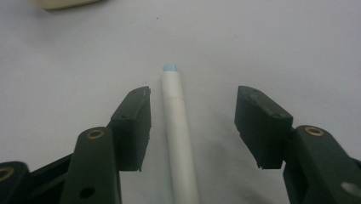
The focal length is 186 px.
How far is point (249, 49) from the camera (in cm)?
14.5
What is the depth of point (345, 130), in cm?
11.5
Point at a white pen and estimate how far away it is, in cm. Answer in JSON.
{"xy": [179, 136], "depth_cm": 10.9}
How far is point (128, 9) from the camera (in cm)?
16.9
